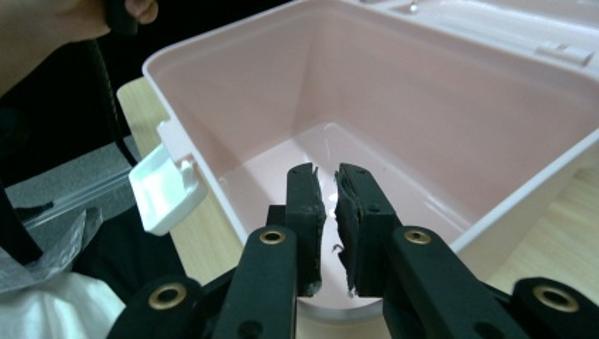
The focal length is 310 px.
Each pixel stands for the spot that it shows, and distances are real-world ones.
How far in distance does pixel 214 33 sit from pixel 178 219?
0.491ft

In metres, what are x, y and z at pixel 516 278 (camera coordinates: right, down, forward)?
(0.139, 0.071, 0.195)

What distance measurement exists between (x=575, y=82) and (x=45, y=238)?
4.732 ft

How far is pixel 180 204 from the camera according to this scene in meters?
0.134

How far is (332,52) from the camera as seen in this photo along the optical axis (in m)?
0.270

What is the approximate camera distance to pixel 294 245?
68mm

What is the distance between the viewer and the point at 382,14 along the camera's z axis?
0.684 ft

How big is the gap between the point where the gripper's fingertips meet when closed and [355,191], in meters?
0.027

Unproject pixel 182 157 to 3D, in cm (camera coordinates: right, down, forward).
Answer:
(-4.9, -0.5, 12.9)

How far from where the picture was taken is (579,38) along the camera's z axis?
9.16 inches

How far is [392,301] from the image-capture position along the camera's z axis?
0.237ft

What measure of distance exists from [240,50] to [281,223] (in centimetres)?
19.3

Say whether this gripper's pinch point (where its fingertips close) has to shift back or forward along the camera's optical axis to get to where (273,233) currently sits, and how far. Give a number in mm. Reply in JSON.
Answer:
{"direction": "back", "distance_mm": 40}

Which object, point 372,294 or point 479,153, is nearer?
point 372,294

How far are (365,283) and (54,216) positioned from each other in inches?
56.95

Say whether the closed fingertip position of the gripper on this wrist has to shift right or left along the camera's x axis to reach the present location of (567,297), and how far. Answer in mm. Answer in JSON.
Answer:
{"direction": "right", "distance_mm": 39}

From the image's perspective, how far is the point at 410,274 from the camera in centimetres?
6.0

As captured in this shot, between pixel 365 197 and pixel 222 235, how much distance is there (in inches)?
7.62

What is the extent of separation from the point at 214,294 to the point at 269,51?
22.6 centimetres

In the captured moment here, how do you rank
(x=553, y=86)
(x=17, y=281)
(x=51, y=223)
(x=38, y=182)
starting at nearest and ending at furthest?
(x=553, y=86) < (x=17, y=281) < (x=51, y=223) < (x=38, y=182)

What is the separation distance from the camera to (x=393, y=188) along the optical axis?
0.257 m

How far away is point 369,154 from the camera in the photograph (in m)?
0.289

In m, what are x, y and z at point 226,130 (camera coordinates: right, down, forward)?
(-0.064, -0.034, 0.274)

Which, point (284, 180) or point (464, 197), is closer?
point (464, 197)

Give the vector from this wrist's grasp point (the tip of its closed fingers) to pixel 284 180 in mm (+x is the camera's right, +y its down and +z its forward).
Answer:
(-22, 4, 170)

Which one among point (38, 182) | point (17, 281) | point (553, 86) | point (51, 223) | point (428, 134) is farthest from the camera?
point (38, 182)

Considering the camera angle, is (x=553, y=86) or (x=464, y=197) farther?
(x=464, y=197)
